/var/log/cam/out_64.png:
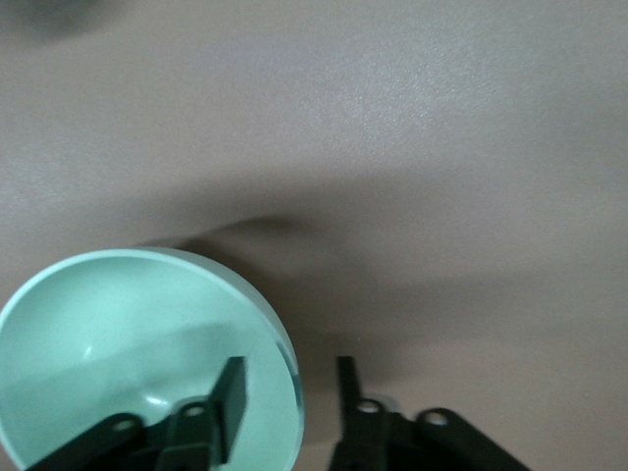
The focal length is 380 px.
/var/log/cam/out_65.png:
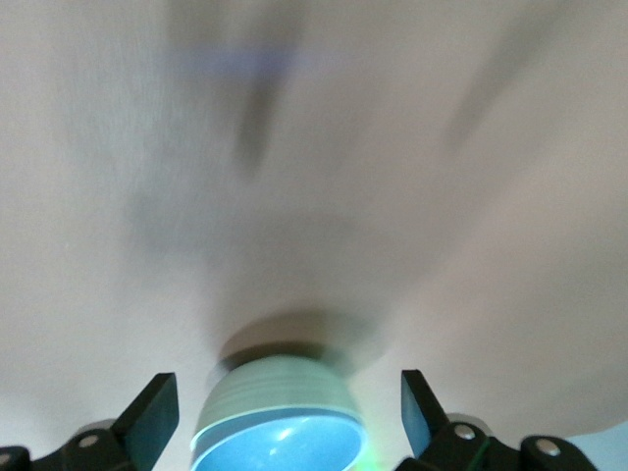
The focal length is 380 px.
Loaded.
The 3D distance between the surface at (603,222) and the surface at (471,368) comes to 196 mm.
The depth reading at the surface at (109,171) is 173 mm.
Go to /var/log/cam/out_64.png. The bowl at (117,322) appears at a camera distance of 199 mm.
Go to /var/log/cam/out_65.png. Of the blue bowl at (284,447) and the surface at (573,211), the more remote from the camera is the blue bowl at (284,447).
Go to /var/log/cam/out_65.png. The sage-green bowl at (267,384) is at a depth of 262 mm.
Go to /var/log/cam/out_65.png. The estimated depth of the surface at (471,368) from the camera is 374 mm.
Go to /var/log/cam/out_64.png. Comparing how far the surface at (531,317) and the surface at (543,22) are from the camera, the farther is the surface at (531,317).
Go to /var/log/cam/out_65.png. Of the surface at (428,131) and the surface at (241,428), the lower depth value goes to the surface at (428,131).
